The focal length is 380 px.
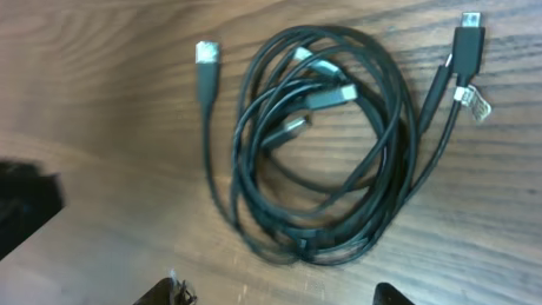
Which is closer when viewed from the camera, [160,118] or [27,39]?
[160,118]

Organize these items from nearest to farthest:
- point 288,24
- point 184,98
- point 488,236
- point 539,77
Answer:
point 539,77
point 488,236
point 288,24
point 184,98

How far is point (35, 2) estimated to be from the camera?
36.9 centimetres

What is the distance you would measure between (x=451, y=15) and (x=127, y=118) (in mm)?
254

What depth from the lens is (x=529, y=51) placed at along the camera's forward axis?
0.174 m

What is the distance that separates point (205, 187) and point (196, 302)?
0.332 ft

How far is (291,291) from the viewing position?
0.264 metres

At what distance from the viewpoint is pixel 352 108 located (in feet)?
0.729

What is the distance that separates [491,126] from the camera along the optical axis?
0.186 m

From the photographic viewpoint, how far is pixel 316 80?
225 millimetres

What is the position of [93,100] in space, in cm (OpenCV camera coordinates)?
(-15.7, -4.6, 34.5)

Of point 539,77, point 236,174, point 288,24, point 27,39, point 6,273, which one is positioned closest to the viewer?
point 539,77

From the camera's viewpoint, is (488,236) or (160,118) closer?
(488,236)

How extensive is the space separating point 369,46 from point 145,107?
0.187 metres

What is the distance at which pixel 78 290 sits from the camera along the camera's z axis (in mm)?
408

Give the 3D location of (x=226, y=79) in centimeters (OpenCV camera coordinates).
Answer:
(-3.0, -5.0, 26.6)

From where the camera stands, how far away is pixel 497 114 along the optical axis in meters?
0.184

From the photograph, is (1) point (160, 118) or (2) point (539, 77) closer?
(2) point (539, 77)

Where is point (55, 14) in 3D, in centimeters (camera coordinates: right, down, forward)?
(-19.6, -12.6, 35.6)

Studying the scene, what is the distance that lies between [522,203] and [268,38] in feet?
0.561

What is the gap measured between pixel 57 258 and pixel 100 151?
158 millimetres

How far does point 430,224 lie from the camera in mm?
208

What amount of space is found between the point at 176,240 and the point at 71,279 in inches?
6.95
